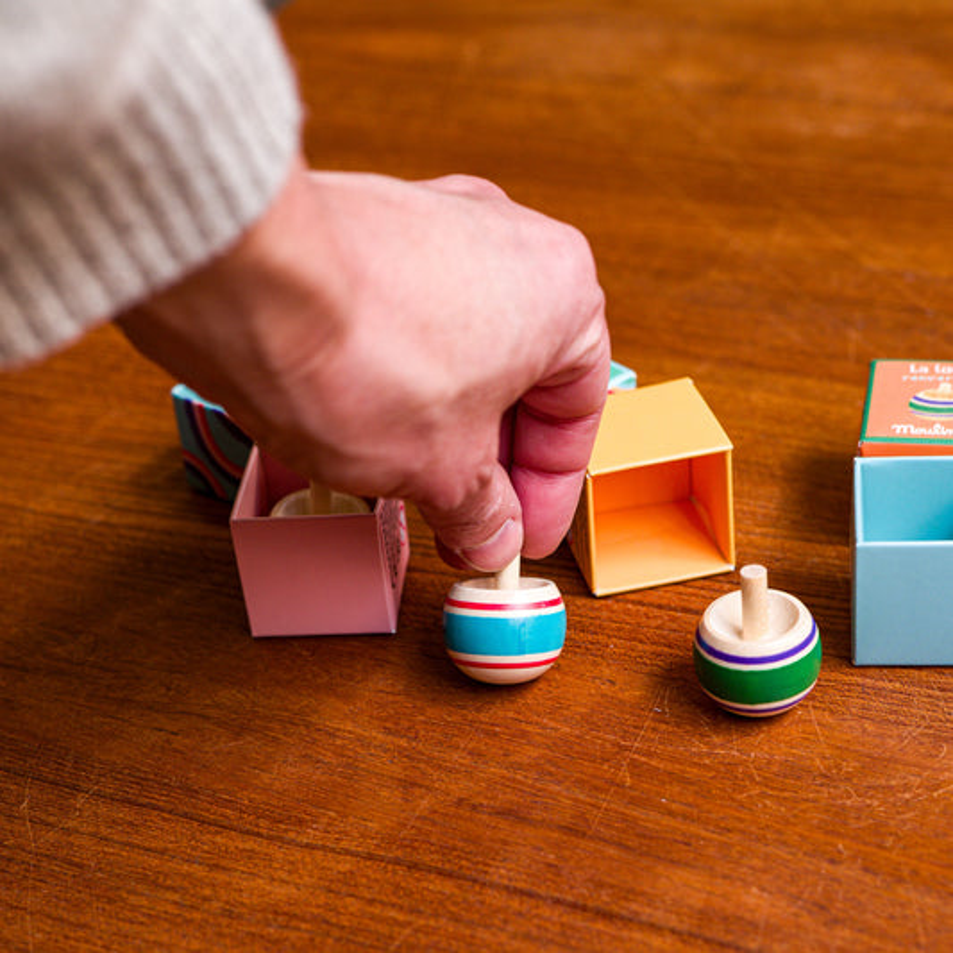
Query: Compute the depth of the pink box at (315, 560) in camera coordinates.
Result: roughly 543mm
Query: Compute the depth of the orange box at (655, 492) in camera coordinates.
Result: roughly 597mm
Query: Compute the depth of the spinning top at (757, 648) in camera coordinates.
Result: roughly 500mm
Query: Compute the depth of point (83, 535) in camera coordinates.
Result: roughly 595mm
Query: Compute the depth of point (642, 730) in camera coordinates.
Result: roughly 508mm
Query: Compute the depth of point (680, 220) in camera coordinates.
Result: roughly 734mm
